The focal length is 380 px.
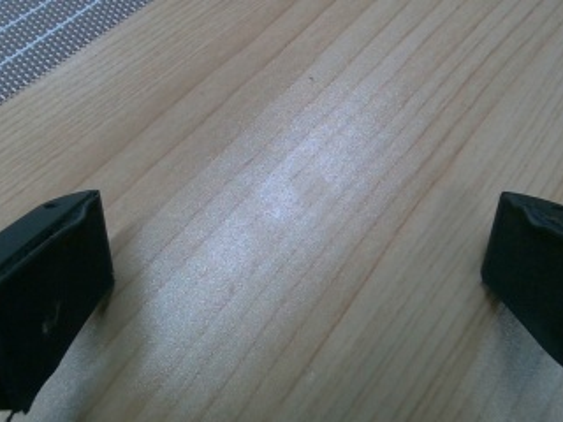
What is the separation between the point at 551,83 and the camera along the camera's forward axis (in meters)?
0.124

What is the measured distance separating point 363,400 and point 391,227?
43 millimetres

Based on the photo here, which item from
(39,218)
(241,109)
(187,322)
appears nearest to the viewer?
(39,218)

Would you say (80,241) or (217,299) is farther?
(217,299)

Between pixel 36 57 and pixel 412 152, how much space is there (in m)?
0.122

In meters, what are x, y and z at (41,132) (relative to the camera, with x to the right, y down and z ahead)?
(-0.071, -0.023, 0.110)

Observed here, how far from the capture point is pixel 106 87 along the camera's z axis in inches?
4.62

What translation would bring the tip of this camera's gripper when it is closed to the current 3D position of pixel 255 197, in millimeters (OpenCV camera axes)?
(-14, -6, -7)

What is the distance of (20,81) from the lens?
0.383 feet

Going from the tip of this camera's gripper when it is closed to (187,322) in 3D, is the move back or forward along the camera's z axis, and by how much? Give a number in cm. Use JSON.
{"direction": "back", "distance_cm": 2.0}

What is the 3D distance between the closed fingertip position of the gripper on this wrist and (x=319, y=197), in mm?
9

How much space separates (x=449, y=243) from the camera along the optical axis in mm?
102

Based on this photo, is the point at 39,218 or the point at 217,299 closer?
the point at 39,218

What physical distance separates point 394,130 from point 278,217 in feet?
0.146

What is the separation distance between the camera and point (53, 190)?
104mm

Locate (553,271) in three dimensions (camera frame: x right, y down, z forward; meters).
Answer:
(0.049, 0.011, 0.070)

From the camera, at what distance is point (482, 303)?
0.096 metres

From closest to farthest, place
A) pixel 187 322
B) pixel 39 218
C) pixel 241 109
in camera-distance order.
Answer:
pixel 39 218 < pixel 187 322 < pixel 241 109

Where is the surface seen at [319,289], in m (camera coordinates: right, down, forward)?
(0.009, 0.020, 0.096)

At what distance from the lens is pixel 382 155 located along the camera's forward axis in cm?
11.1

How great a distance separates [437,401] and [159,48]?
12.8 centimetres

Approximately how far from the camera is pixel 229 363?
88mm

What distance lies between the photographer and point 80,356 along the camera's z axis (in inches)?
3.45

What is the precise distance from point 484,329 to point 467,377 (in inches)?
0.49

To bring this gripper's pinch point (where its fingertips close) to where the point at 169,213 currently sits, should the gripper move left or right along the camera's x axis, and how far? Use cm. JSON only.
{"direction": "left", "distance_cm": 3.7}

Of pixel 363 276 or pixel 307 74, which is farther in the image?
pixel 307 74

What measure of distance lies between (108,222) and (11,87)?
58 millimetres
